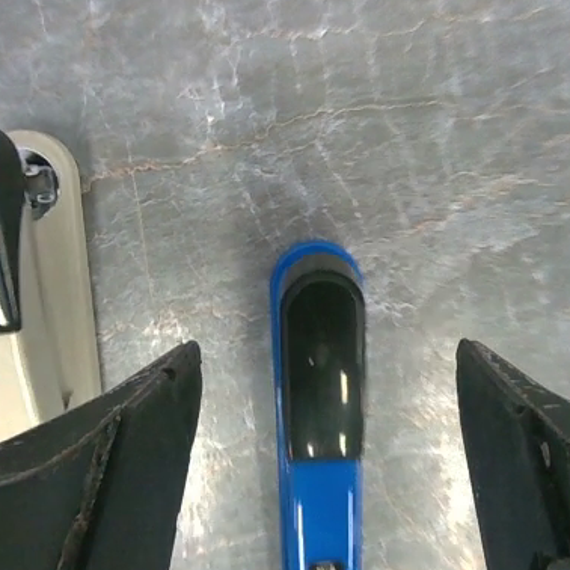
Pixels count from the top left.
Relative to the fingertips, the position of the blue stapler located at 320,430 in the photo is lower.
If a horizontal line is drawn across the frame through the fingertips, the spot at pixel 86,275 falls above it.
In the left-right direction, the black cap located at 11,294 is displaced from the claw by 10 centimeters left.
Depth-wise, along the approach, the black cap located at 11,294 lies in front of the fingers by 3 centimeters.
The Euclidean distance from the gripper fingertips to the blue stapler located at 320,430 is 5 centimeters.
